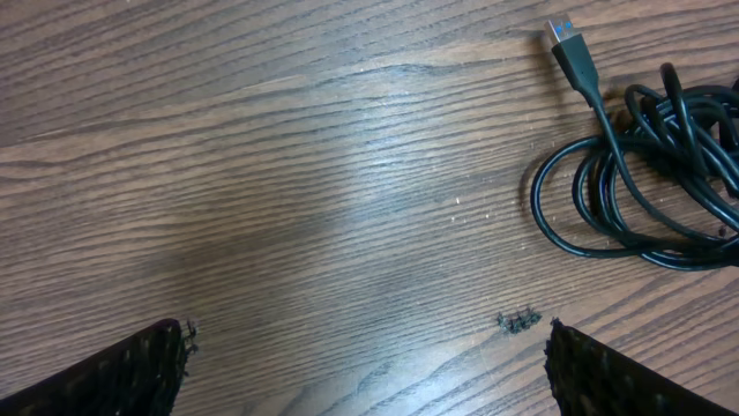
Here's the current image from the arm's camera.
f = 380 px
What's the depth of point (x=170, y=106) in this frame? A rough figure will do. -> About 0.19 meters.
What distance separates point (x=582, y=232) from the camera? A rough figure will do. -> Looks like 0.22 meters.
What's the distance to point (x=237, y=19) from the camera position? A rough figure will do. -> Roughly 0.19 meters from the viewpoint.
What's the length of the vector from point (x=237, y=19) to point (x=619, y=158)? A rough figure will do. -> About 0.21 meters.
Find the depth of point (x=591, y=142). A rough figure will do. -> Its depth is about 0.20 meters.
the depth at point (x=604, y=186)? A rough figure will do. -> Maybe 0.21 meters.
